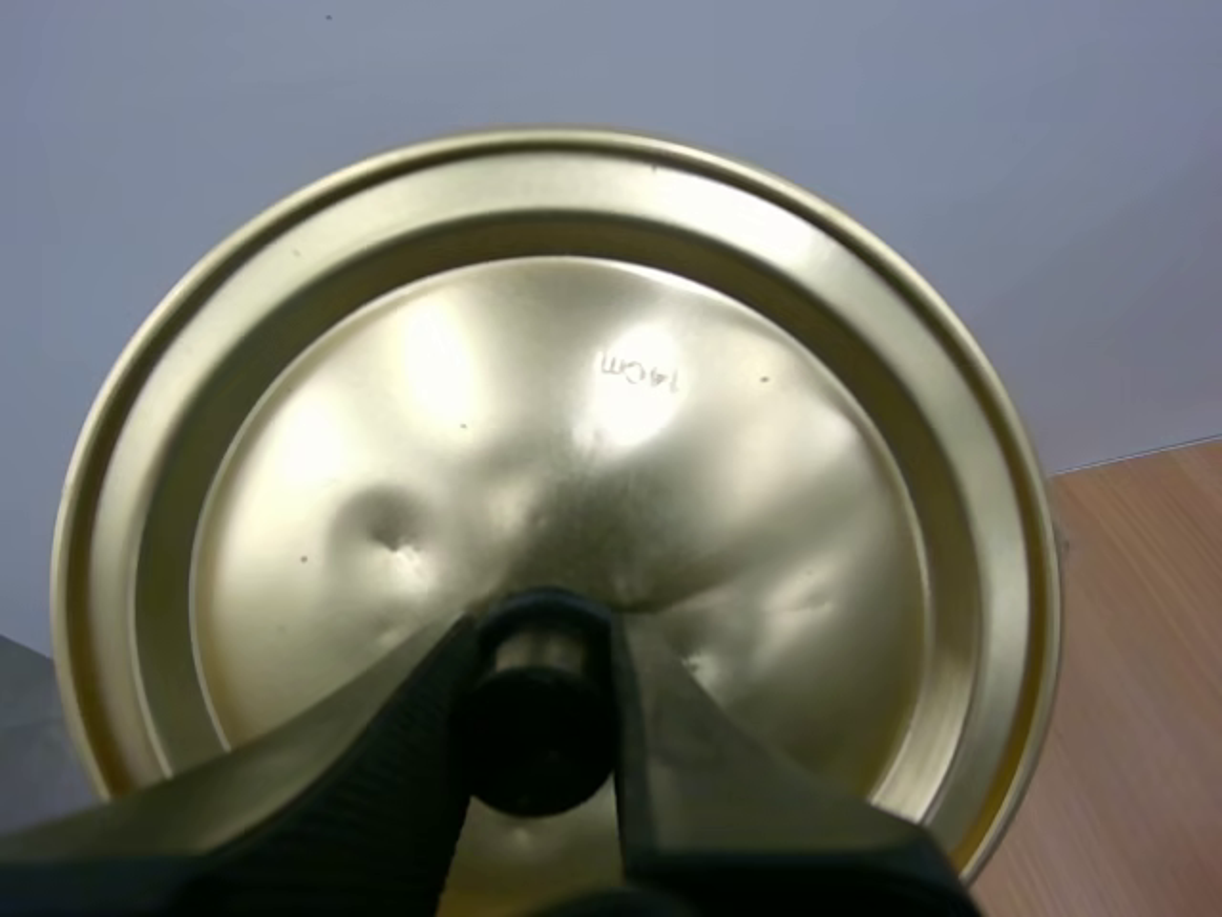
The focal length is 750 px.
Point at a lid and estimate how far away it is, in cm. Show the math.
Pixel: (608, 367)
Edge pixels: (83, 436), (1048, 528)
Size in the image = sqrt((1048 - 83)**2 + (528 - 436)**2) = 969 px
Actual size ~ 18.3 cm
Distance from the camera = focal length * actual size / size in the image = 750 * 18.3 / 969 = 14.2 cm
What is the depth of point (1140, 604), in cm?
47.6
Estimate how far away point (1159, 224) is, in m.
0.37
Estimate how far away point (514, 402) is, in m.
0.14
